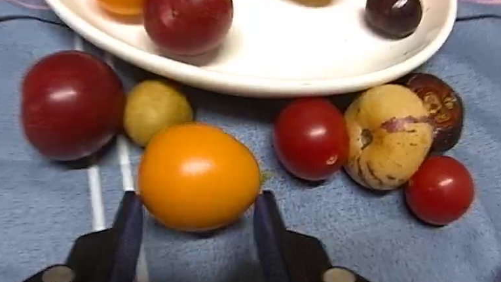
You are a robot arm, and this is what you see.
For my lab report, what is the width of the orange-yellow fruit at pixel [198, 178]? Tell me briefly.
=> It's about 36mm across.
Which object, the orange-yellow fruit at pixel [198, 178] or the white plate at pixel [285, 48], has more distance to the camera? Tell me briefly.
=> the white plate
